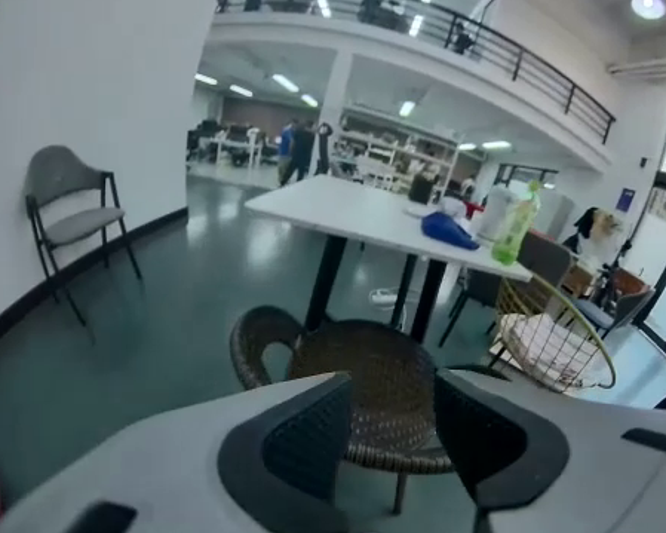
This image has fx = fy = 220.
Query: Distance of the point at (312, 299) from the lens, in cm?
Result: 73.5 centimetres
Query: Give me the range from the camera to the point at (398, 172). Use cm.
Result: 330.7 centimetres
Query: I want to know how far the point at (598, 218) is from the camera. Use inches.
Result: 86.3 inches
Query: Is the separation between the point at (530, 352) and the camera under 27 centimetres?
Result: No
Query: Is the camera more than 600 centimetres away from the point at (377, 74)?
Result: No
